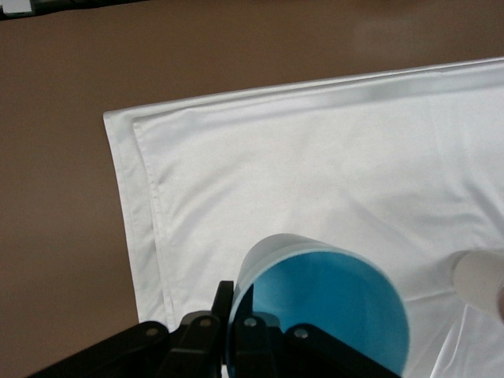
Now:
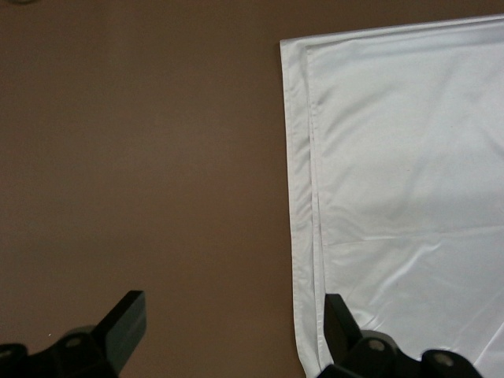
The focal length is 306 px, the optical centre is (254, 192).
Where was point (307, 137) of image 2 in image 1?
[150, 223]
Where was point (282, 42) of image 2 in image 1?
[105, 114]
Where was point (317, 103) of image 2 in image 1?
[158, 182]
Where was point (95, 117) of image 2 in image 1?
out of view
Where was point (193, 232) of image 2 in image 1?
[12, 358]
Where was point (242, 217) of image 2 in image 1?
[79, 329]
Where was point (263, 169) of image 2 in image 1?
[100, 267]
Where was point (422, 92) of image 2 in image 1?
[278, 162]
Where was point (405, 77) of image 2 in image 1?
[257, 146]
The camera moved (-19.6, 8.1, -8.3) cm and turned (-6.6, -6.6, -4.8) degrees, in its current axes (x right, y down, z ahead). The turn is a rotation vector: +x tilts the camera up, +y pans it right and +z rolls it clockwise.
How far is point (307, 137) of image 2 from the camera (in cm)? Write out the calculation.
Same point in image 1: (150, 223)
Lens distortion: small
Without the rotation = (150, 223) rotated by (6.6, 6.6, 4.8) degrees = (188, 180)
Parallax in x = 188 − 307 = -119 px
Pixels from centre = 188 − 254 = -66 px
Depth = (focal length × move right − pixels from centre × move ahead) ÷ parallax = (306 × (-19.6) − (-66) × (-8.3)) ÷ (-119) = (-5997.6 − 547.8) ÷ (-119) = -6545.4 ÷ (-119) = 55.0 cm
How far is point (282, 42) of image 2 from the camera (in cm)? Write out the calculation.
Same point in image 1: (105, 114)
Lens distortion: small
Without the rotation = (105, 114) rotated by (6.6, 6.6, 4.8) degrees = (150, 69)
Parallax in x = 150 − 282 = -132 px
Pixels from centre = 150 − 254 = -104 px
Depth = (focal length × move right − pixels from centre × move ahead) ÷ parallax = (306 × (-19.6) − (-104) × (-8.3)) ÷ (-132) = (-5997.6 − 863.2) ÷ (-132) = -6860.8 ÷ (-132) = 52.0 cm
